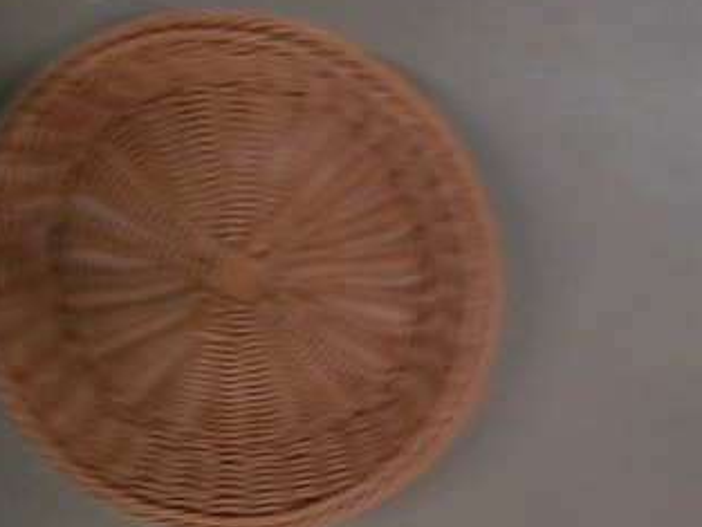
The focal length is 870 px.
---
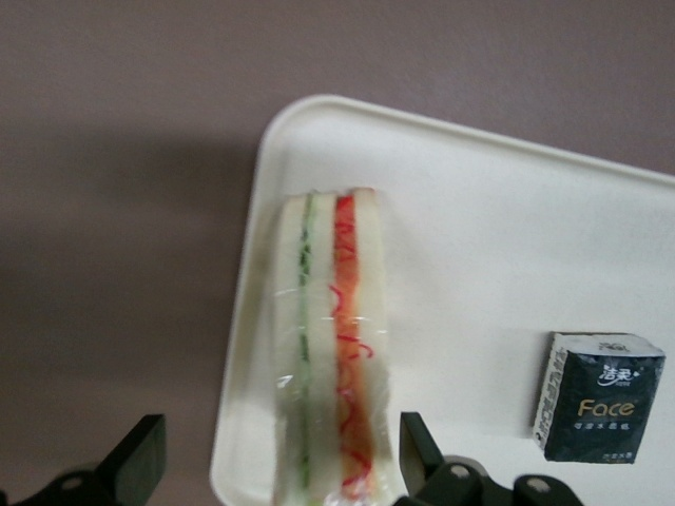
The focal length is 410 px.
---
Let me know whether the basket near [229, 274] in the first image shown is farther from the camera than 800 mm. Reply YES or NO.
NO
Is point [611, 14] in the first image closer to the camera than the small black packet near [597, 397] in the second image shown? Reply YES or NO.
NO
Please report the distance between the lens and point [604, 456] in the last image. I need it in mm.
approx. 238 mm
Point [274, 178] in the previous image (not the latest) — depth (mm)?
approx. 501 mm
